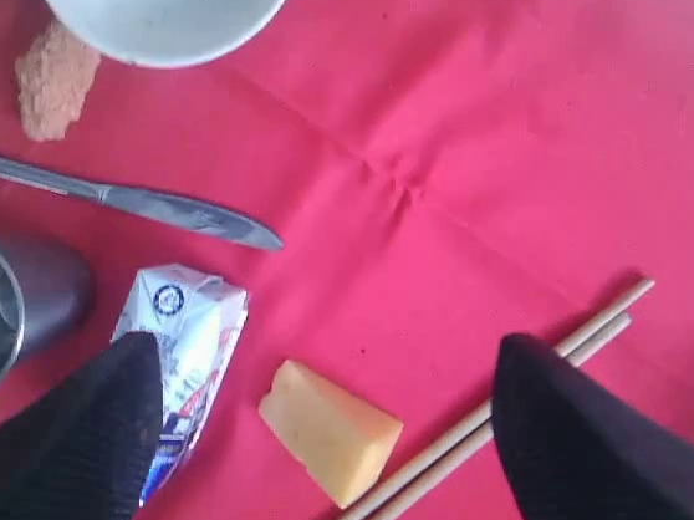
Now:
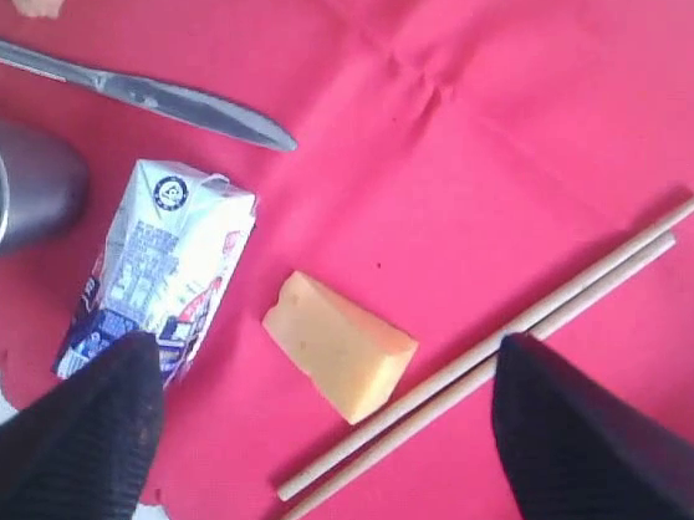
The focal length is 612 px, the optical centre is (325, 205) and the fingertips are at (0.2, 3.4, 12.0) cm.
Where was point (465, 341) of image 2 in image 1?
[447, 420]
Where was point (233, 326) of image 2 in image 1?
[230, 414]
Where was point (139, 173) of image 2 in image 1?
[140, 282]
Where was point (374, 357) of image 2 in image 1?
[362, 441]
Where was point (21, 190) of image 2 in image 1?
[34, 299]
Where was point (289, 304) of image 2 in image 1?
[281, 391]
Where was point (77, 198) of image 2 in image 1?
[84, 300]
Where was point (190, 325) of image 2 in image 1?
[190, 419]
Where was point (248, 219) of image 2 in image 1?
[240, 313]
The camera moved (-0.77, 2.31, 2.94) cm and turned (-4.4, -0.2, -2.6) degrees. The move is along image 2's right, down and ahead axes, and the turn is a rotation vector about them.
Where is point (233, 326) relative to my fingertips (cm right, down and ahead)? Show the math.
Match in image 1: (230, 414)
Lens distortion: small
Without the rotation = (230, 414) rotated by (4.4, 0.2, 2.6) degrees = (226, 358)
Disparity in y = 358 - 326 = 32 px
Pixels from centre = 358 - 205 = 153 px
Depth = (focal length * move down - pixels from centre * move ahead) / disparity = (612 * 2.31 - 153 * 2.94) / 32 = (1413.72 - 449.82) / 32 = 963.9 / 32 = 30.1 cm
Right of the camera = (x - centre x) * depth / focal length = (233 - 325) * 30.1 / 612 = -4.5 cm
Down from the camera = (y - centre y) * depth / focal length = (326 - 205) * 30.1 / 612 = 6.0 cm
Offset = (right, down, depth) - fingertips = (-4.5, 6.0, 30.1) - (0.2, 3.4, 12.0) = (-4.7, 2.6, 18.1) cm
Between the fingers? no
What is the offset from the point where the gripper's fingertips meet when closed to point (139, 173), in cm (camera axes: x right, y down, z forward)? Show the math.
Match in image 1: (140, 282)
Lens distortion: small
Without the rotation = (140, 282) rotated by (4.4, 0.2, 2.6) degrees = (141, 226)
Disparity in y = 226 - 173 = 53 px
Pixels from centre = 226 - 205 = 21 px
Depth = (focal length * move down - pixels from centre * move ahead) / disparity = (612 * 2.31 - 21 * 2.94) / 53 = (1413.72 - 61.74) / 53 = 1351.98 / 53 = 25.5 cm
Right of the camera = (x - centre x) * depth / focal length = (139 - 325) * 25.5 / 612 = -7.8 cm
Down from the camera = (y - centre y) * depth / focal length = (173 - 205) * 25.5 / 612 = -1.3 cm
Offset = (right, down, depth) - fingertips = (-7.8, -1.3, 25.5) - (0.2, 3.4, 12.0) = (-8.0, -4.7, 13.5) cm
Between the fingers? no
